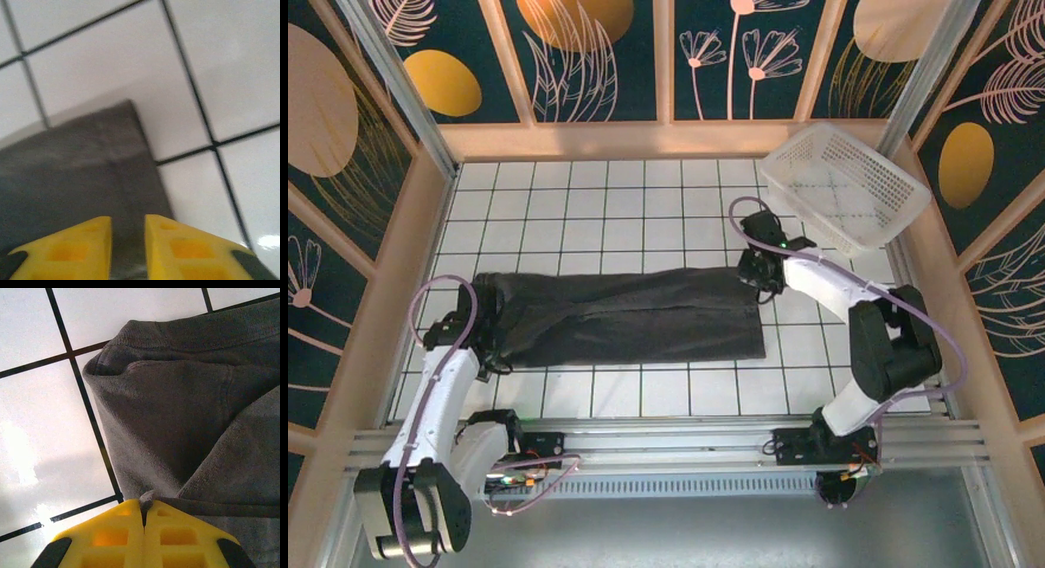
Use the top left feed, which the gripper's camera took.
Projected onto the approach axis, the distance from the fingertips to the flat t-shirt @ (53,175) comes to 6.5 cm.
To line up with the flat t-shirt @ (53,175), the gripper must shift left.
